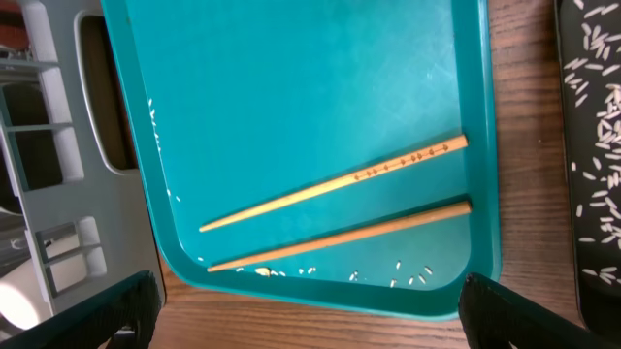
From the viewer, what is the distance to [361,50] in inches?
8.05

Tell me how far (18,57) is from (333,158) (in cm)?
27.0

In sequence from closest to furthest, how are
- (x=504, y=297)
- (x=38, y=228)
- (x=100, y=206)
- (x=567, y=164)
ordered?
(x=504, y=297)
(x=567, y=164)
(x=38, y=228)
(x=100, y=206)

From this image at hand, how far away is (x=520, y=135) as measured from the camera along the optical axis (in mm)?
176

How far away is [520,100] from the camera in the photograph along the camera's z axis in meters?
0.17

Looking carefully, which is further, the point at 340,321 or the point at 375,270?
the point at 340,321

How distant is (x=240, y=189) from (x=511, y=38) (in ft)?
0.71

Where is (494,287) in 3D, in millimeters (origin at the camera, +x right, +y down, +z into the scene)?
(48, 29, 80)

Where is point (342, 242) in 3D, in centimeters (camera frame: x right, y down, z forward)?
(2.6, 5.3, 23.8)

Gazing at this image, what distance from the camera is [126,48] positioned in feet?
0.96

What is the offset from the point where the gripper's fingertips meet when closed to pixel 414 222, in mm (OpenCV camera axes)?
(71, -2, 114)

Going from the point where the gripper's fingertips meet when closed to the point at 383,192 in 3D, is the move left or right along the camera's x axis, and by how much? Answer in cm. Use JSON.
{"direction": "right", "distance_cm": 5.2}

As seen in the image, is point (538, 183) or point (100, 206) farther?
point (100, 206)

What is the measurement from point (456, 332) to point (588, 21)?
197 mm

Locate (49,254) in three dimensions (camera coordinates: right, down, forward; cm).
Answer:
(-21.7, 6.8, 26.1)

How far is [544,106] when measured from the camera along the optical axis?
0.17m

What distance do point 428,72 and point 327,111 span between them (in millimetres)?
70

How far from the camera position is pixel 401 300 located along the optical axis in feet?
0.71

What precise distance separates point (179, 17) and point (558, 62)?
272 mm

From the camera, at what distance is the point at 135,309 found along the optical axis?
0.271 feet

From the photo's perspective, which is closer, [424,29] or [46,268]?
[424,29]

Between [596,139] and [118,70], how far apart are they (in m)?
0.36

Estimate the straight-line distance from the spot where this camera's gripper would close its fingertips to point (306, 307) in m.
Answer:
0.19

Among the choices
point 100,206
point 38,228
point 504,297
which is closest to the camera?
point 504,297

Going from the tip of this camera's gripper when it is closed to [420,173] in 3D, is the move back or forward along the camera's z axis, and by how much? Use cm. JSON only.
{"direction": "forward", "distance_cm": 10.8}

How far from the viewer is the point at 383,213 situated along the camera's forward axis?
219 millimetres

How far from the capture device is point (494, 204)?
0.573ft
